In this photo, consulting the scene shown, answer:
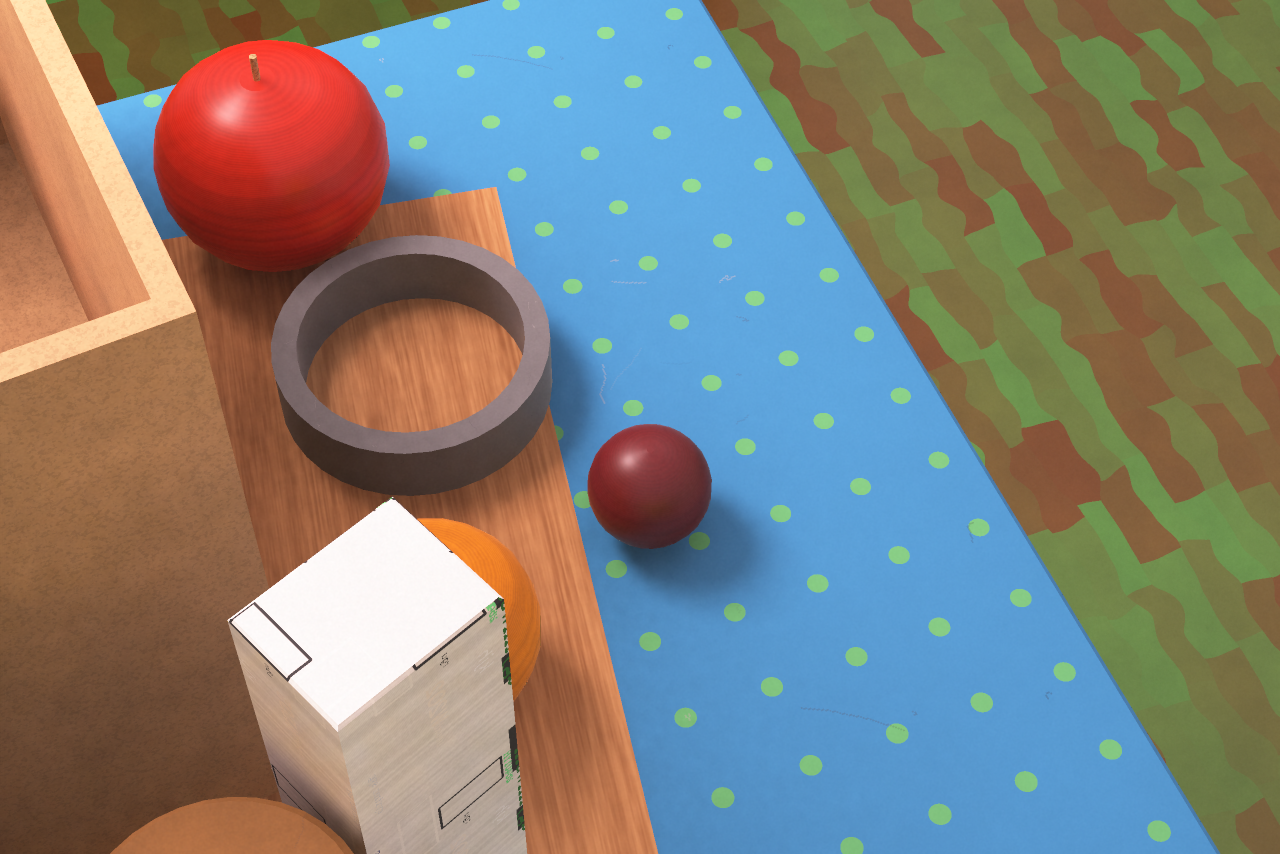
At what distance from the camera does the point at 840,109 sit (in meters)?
1.710

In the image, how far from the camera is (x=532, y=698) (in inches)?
25.43

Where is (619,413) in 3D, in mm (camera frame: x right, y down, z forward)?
(-7, -5, 711)

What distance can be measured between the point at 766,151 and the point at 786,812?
0.885ft

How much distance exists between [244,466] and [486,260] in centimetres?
10.8

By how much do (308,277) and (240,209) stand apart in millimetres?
34

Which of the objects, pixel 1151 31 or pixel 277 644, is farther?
pixel 1151 31

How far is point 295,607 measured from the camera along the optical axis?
0.434 metres

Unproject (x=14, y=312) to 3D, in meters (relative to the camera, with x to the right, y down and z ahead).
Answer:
(-0.218, -0.040, 0.731)

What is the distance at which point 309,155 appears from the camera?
694mm

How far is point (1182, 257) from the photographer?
5.308 feet

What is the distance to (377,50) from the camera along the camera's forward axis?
81.4 centimetres

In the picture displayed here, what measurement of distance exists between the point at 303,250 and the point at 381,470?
0.087m

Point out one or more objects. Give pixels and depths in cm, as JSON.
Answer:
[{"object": "ball", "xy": [649, 486], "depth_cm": 64.9}]

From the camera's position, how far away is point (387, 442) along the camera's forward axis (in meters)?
0.673

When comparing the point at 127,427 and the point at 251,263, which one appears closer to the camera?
the point at 127,427

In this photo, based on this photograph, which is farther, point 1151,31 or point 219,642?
point 1151,31

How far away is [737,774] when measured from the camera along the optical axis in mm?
631
